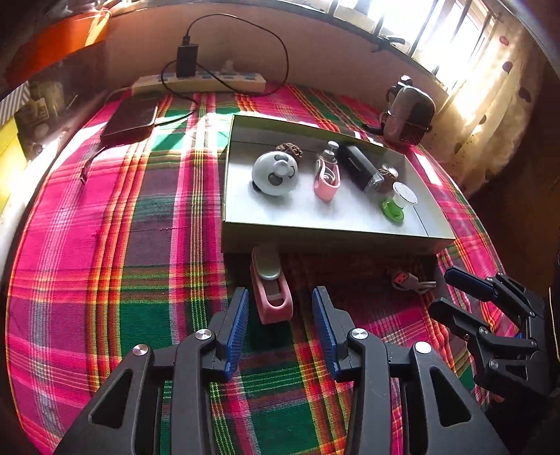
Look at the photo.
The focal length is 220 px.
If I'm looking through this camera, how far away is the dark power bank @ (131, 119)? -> Its depth is about 7.9 inches.
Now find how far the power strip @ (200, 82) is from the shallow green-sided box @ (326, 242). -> ~14.0 inches
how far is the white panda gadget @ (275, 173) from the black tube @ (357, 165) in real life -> They're about 4.1 inches apart.
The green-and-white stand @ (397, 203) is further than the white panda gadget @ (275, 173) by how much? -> 1.1 inches more distance.
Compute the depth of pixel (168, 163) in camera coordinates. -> It's about 7.3 inches away.
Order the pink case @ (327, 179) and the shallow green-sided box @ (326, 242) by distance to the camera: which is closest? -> The shallow green-sided box, by the look of it.
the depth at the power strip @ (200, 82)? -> The camera is 11.4 inches from the power strip @ (200, 82).
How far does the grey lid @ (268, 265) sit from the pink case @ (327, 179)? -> Roughly 4.5 inches in a straight line.
